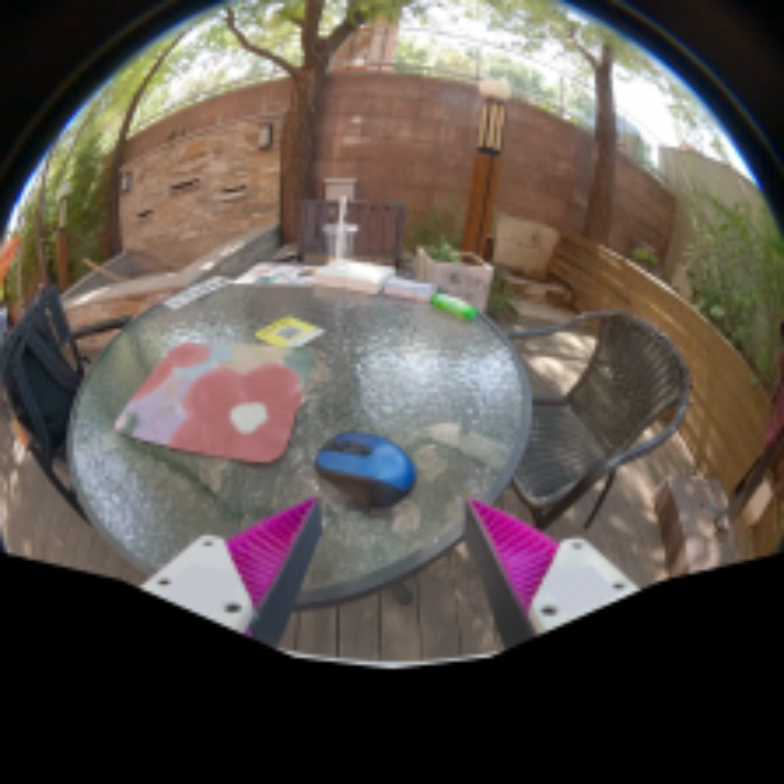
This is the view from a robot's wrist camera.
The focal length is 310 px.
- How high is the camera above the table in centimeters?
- 24.2 cm
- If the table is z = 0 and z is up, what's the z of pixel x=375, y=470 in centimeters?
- 2.8 cm
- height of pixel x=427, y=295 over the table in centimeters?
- 1.5 cm
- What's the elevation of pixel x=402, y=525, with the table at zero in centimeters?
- 0.0 cm
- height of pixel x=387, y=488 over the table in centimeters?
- 2.1 cm
